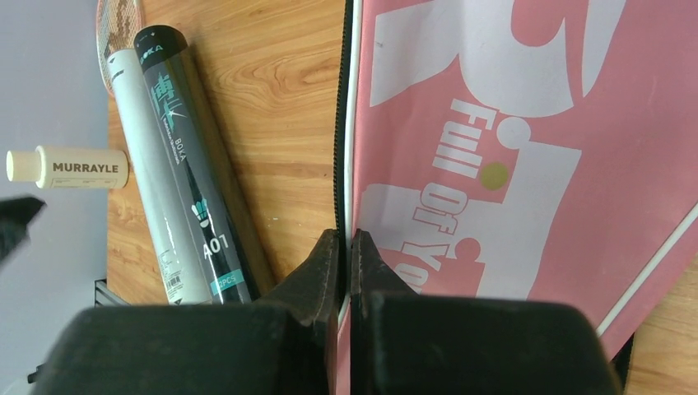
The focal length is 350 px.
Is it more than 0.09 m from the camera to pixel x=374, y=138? yes
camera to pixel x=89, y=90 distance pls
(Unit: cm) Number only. 70.9
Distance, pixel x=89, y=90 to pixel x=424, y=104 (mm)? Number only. 809
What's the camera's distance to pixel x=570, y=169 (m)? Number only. 0.176
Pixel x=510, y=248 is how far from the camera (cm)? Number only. 18.2
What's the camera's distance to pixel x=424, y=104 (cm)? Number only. 14.5
